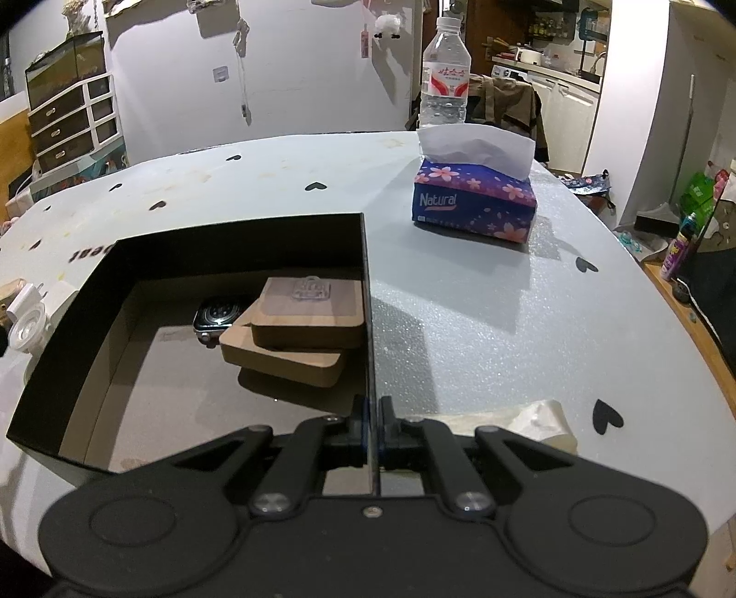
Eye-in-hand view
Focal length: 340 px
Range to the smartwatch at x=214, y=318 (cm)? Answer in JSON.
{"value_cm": 22.5}
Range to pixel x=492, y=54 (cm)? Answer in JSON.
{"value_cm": 226.2}
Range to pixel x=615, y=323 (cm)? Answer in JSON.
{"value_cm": 23.9}
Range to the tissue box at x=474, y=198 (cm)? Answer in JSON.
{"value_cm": 28.9}
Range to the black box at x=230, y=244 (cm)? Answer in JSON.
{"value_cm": 22.0}
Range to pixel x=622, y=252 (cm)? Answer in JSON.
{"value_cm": 31.7}
